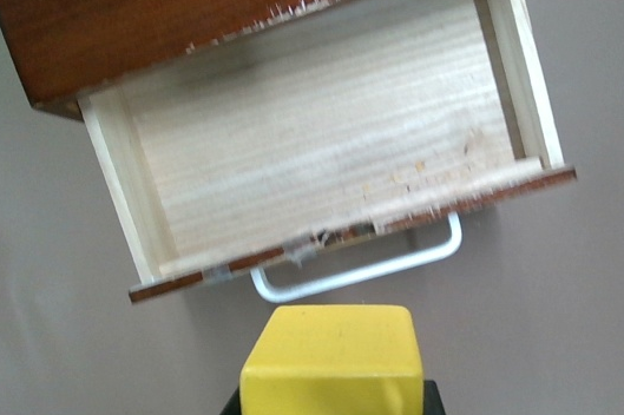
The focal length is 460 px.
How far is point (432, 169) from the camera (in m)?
0.373
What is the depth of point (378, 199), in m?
0.377
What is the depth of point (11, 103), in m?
0.509
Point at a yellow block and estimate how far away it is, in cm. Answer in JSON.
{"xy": [330, 375], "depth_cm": 12.0}
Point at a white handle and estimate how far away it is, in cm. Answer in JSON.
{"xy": [276, 295], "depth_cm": 35.8}
